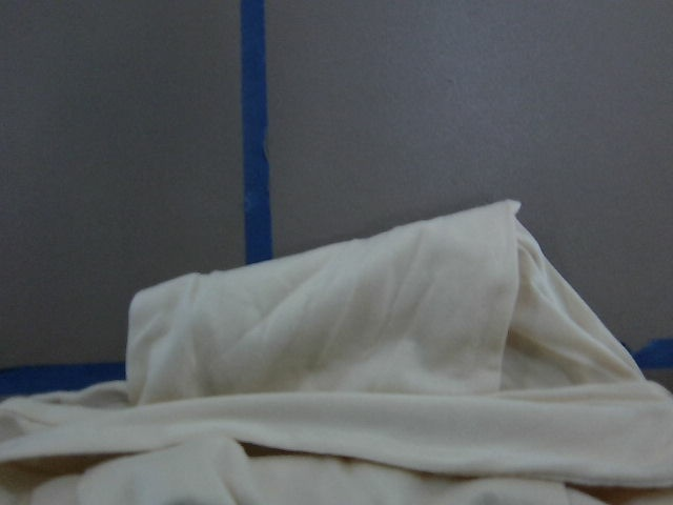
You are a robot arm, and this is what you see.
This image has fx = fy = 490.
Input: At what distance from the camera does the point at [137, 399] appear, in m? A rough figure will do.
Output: 0.15 m.
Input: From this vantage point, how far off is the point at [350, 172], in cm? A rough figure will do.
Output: 19 cm.
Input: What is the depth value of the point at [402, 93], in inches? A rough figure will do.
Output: 8 in.
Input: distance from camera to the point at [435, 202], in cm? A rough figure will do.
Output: 18 cm.
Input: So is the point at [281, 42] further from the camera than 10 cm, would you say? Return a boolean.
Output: True
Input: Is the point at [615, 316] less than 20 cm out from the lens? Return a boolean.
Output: True
